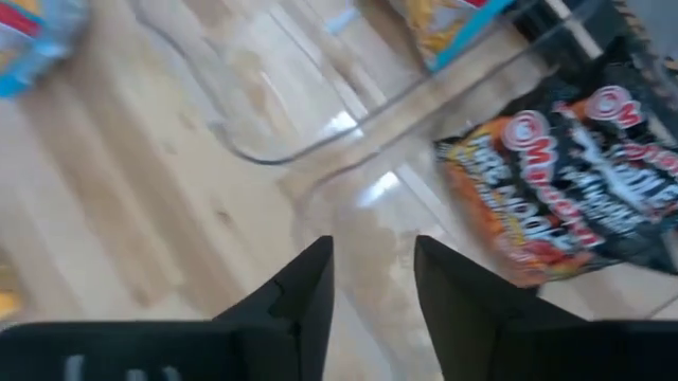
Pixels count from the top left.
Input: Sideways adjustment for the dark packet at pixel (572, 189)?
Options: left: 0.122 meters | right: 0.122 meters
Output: right: 0.122 meters
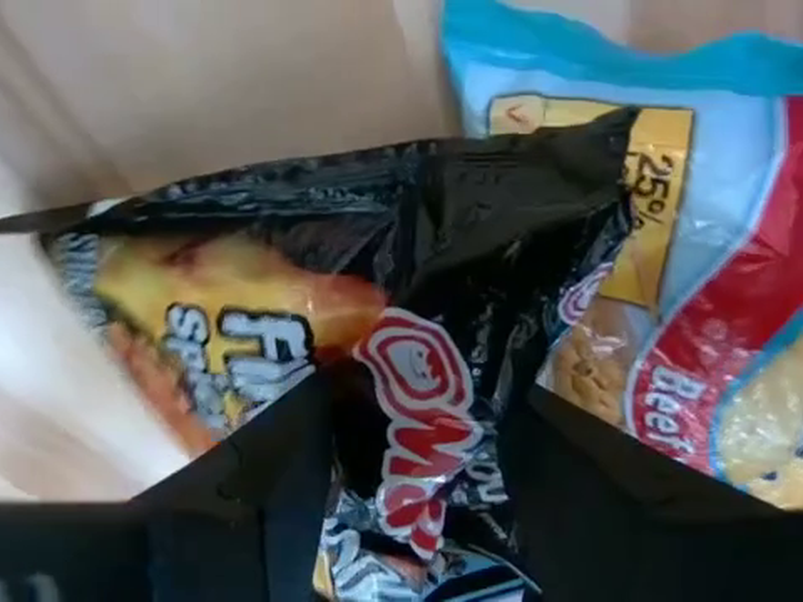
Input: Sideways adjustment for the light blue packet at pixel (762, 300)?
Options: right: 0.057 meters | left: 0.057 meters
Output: right: 0.057 meters
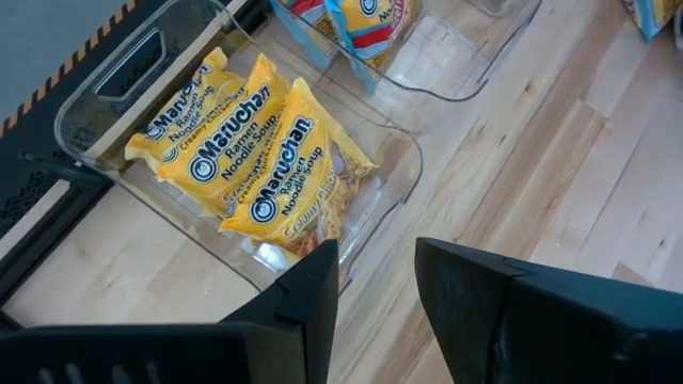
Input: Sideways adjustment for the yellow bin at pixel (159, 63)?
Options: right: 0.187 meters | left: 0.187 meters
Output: left: 0.187 meters
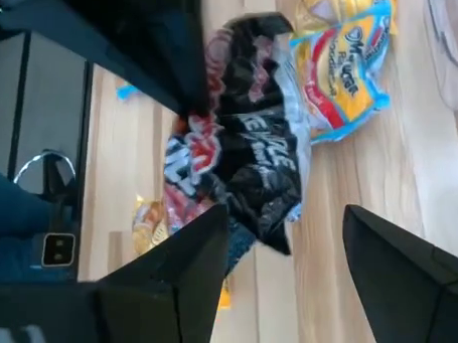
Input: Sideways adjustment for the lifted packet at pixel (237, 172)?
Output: Left: 0.019 meters.
